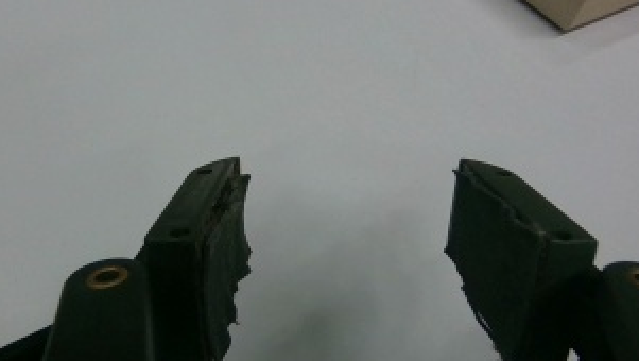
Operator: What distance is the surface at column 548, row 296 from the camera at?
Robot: 0.075 m
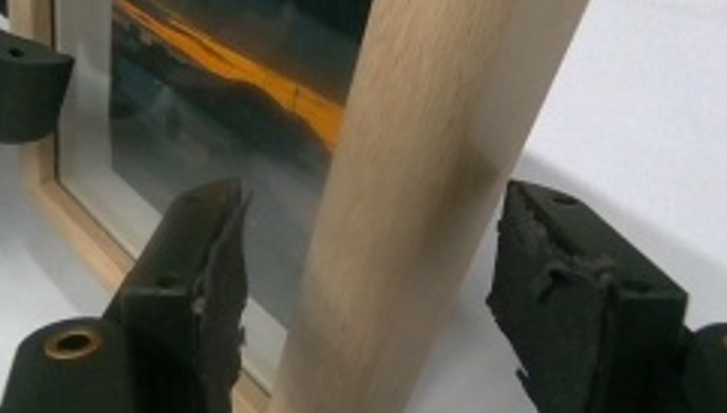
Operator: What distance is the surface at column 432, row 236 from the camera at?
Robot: 0.083 m
